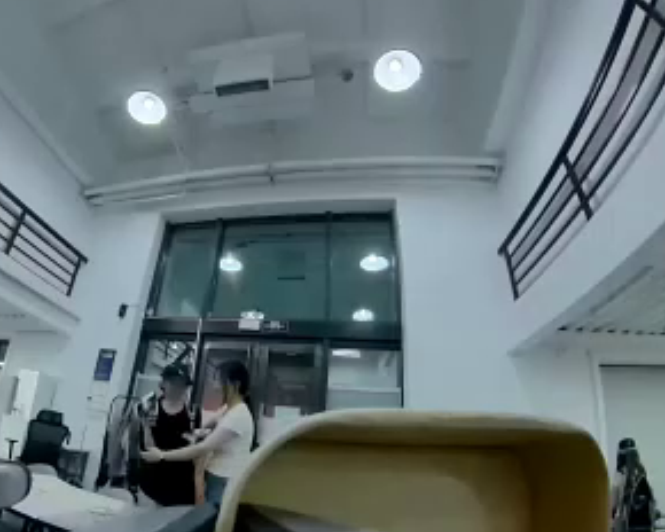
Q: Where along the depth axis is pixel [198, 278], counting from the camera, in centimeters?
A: 461.4 centimeters
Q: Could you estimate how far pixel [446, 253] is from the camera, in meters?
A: 4.341 meters
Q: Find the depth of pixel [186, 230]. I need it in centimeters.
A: 503.8 centimeters
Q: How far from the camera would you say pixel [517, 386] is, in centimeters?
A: 356.2 centimeters
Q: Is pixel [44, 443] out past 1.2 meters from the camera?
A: yes
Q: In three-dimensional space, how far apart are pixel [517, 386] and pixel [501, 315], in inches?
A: 31.1 inches
